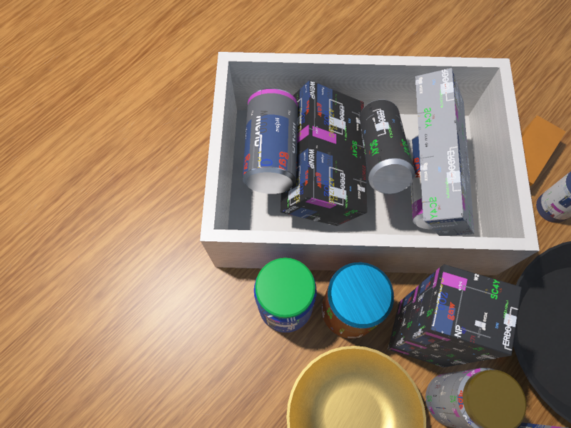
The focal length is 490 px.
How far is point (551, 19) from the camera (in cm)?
80.7
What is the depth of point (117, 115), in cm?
74.6
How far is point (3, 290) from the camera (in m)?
0.653
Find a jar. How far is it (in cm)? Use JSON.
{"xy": [476, 399], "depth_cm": 46.5}
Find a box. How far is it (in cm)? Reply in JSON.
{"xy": [327, 158], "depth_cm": 61.9}
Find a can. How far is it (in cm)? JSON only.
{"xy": [270, 141], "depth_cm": 58.5}
